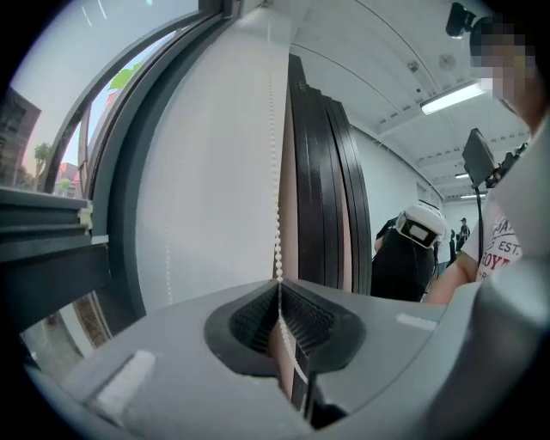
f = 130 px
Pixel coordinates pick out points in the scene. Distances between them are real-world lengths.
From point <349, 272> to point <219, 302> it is 55 cm.
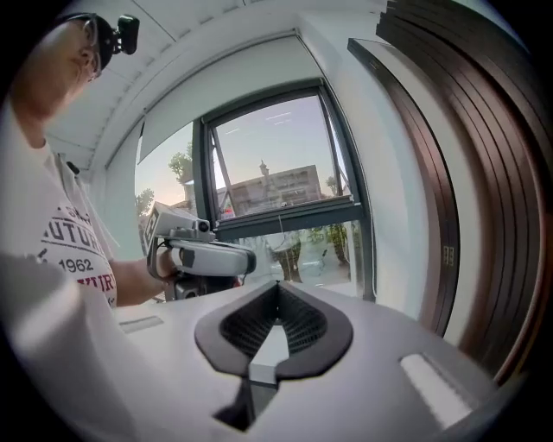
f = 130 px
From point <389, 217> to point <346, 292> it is 62 cm.
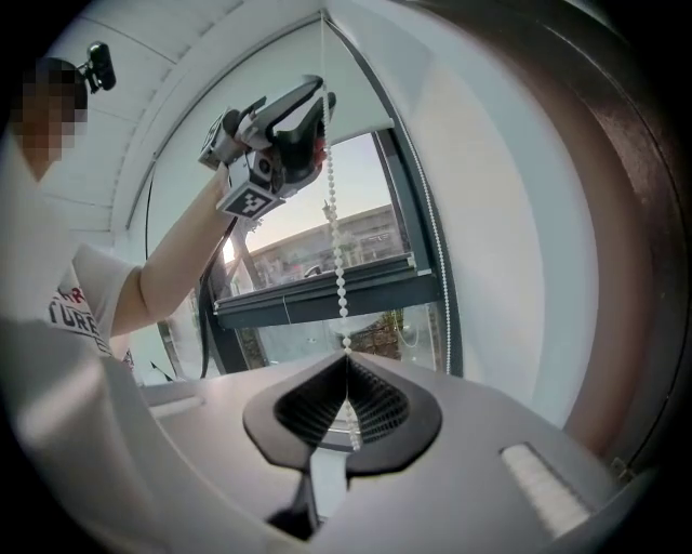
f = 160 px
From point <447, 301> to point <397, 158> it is 36 cm.
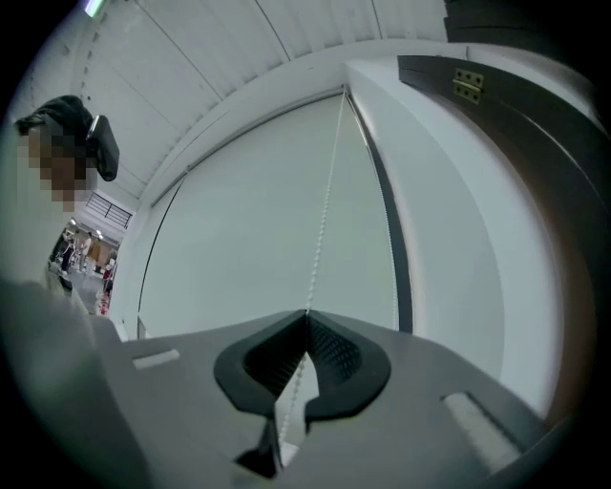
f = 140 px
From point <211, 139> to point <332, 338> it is 166 cm.
